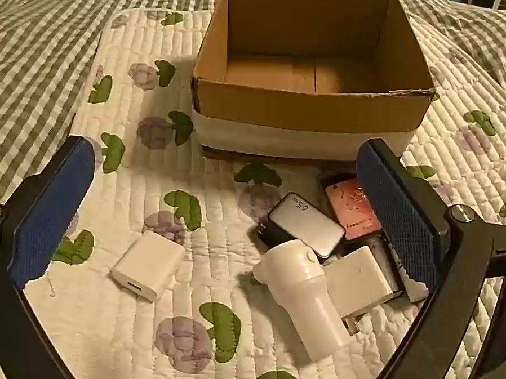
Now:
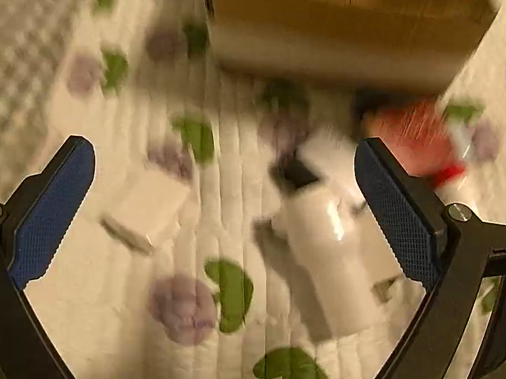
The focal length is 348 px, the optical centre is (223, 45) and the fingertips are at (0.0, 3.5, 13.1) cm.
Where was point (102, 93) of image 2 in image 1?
[103, 173]
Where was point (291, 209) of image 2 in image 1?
[268, 259]
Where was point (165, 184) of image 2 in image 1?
[162, 244]
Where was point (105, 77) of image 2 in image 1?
[104, 157]
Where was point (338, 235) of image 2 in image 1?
[309, 277]
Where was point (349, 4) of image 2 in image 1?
[314, 91]
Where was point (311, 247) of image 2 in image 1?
[287, 289]
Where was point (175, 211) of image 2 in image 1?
[172, 267]
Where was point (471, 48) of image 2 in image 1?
[413, 124]
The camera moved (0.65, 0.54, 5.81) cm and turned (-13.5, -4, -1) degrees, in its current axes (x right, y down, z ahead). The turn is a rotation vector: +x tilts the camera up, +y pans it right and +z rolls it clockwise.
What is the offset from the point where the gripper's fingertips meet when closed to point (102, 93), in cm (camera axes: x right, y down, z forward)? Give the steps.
Match in image 1: (103, 173)
Lens distortion: too large to triangulate
Estimated depth ≈ 28.0 cm
Right of the camera ≈ -10.3 cm
Down from the camera ≈ 4.1 cm
From the fingertips = (right, down, depth) − fingertips = (-10.3, 4.1, 28.0) − (0.0, 3.5, 13.1) = (-10.3, 0.6, 14.9) cm
Is that point where the fingertips would close? no
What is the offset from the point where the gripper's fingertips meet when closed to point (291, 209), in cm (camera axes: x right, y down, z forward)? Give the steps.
Match in image 1: (268, 259)
Lens distortion: too large to triangulate
Estimated depth ≈ 18.0 cm
Right of the camera ≈ 3.9 cm
Down from the camera ≈ 9.4 cm
From the fingertips = (right, down, depth) − fingertips = (3.9, 9.4, 18.0) − (0.0, 3.5, 13.1) = (3.9, 5.9, 4.9) cm
Is that point where the fingertips would close? no
